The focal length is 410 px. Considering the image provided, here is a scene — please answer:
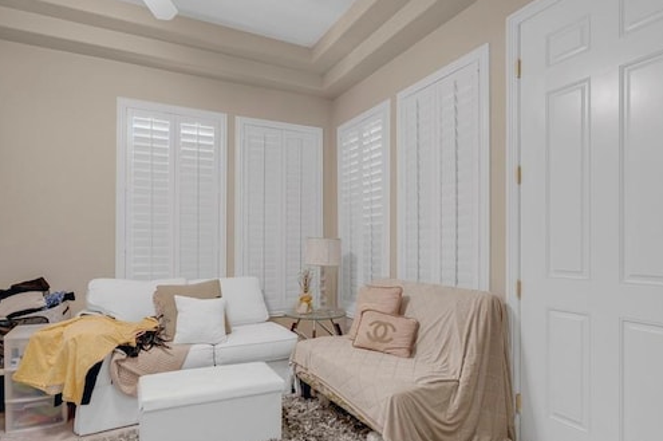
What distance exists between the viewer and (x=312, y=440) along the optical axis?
7.62ft

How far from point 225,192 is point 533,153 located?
275 cm

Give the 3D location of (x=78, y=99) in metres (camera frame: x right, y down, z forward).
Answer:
(-2.15, -1.01, 3.51)

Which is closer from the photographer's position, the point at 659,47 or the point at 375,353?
the point at 659,47

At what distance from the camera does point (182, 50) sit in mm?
3679

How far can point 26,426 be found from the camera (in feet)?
8.45

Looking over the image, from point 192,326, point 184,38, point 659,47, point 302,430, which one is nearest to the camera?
point 659,47

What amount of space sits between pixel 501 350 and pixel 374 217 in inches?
69.2

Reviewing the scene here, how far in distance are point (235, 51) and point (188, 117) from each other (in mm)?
746

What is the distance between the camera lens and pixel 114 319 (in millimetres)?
3030

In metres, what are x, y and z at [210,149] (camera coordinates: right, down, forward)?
(-1.17, -0.68, 4.00)

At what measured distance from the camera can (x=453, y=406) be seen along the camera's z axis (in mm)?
2116

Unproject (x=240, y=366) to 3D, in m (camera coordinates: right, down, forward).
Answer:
(-0.59, 0.95, 2.59)

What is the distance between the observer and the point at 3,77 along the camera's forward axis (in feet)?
10.8

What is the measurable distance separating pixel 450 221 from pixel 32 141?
3.37 meters

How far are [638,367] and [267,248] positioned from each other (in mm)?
3151

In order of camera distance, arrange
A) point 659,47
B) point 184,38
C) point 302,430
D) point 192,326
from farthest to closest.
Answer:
point 184,38
point 192,326
point 302,430
point 659,47

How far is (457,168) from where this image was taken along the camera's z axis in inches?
114

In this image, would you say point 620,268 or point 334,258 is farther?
point 334,258

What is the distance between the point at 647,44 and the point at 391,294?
199 cm

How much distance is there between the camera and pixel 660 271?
69.7 inches

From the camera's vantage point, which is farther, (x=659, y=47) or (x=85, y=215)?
(x=85, y=215)

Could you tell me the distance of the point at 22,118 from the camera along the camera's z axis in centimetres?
332
